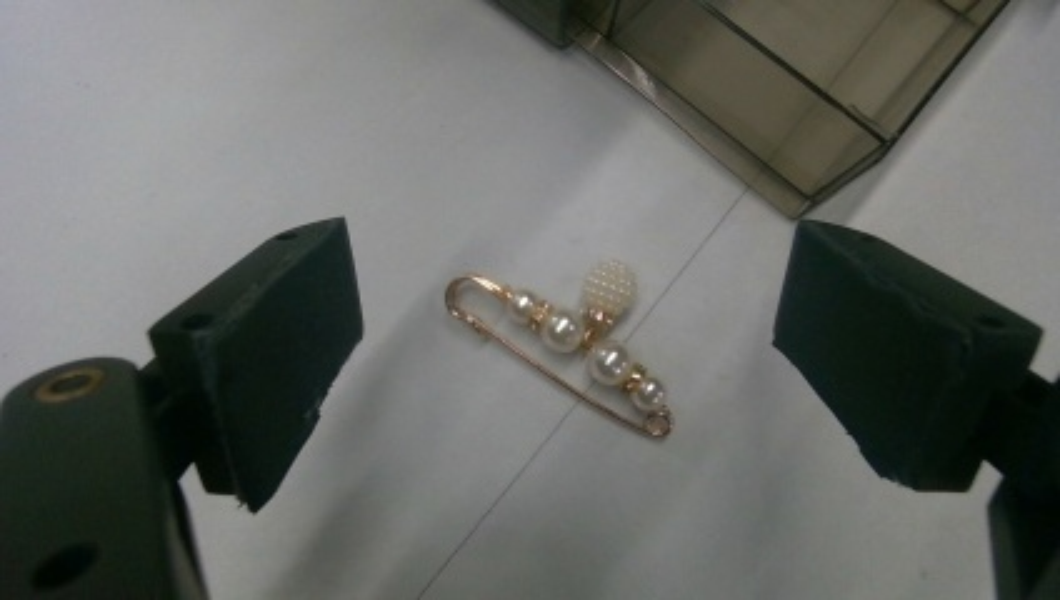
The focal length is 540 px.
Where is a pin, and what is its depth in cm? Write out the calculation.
Position in the image: (571, 331)
Edges: (548, 375), (621, 265)
Apparent size = √((621 - 548)² + (375 - 265)²) = 132 px
True size ≈ 2.9 cm
Distance = focal length · true size / apparent size = 540 · 2.9 / 132 = 11.9 cm
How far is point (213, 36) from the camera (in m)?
0.141
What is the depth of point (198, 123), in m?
0.135
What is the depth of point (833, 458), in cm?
11.7
